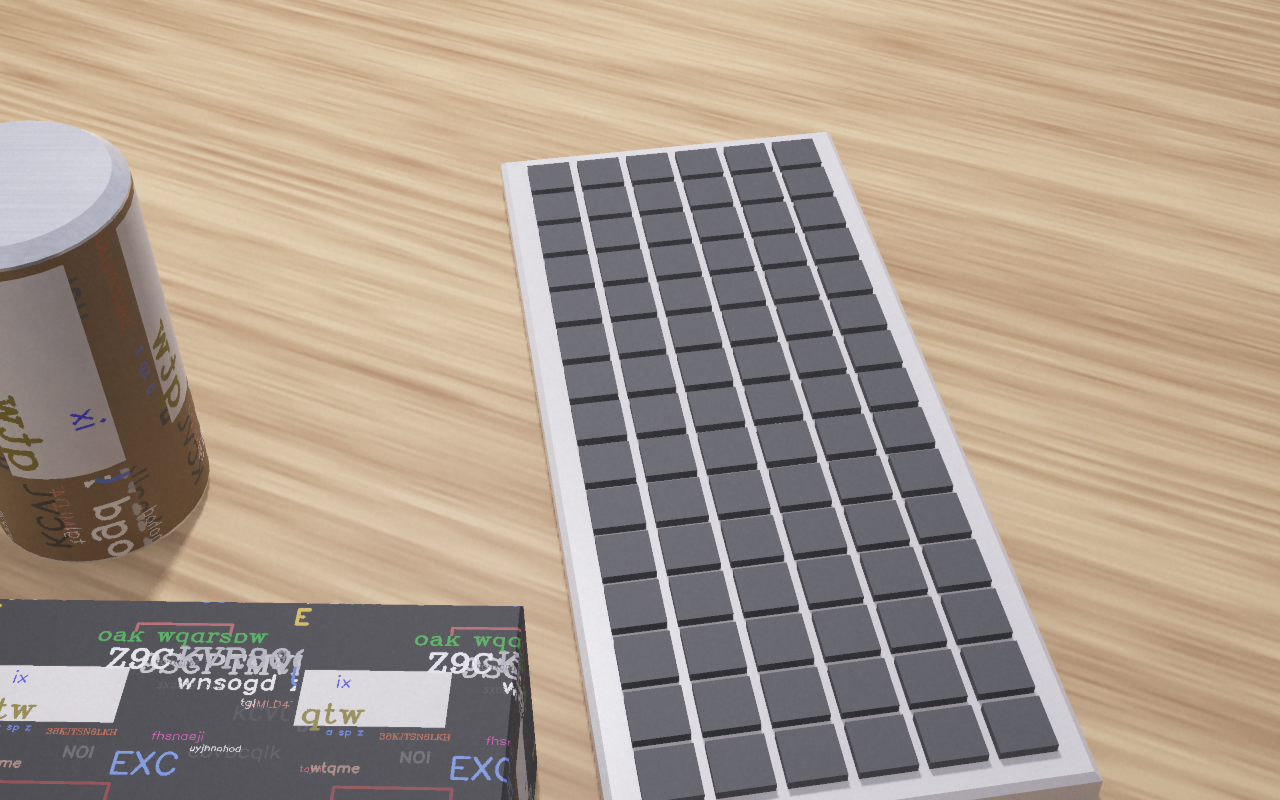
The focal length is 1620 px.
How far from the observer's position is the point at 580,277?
569mm

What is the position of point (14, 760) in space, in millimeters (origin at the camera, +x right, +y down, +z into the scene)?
(-141, 81, 365)

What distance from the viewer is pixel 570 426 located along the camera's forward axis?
1.705 feet

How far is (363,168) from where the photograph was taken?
2.119 feet

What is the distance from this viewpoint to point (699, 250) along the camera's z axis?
1.918 ft

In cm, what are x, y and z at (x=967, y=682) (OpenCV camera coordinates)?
(9.0, 7.8, 44.6)

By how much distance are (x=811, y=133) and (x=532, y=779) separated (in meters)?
0.307

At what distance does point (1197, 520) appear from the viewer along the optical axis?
0.508 meters

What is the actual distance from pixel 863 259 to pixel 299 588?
23.0cm

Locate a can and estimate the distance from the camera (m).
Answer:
[86, 357], 0.443 m

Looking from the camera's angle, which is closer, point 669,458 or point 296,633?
point 296,633

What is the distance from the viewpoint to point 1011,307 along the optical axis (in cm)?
58.2

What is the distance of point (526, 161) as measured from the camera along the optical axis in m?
0.625

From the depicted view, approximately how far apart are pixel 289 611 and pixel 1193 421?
1.012 ft

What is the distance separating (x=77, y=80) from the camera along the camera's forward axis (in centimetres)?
69.4

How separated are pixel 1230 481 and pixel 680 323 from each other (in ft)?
0.609

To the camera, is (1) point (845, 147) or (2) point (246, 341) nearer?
(2) point (246, 341)

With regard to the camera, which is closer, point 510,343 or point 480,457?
point 480,457
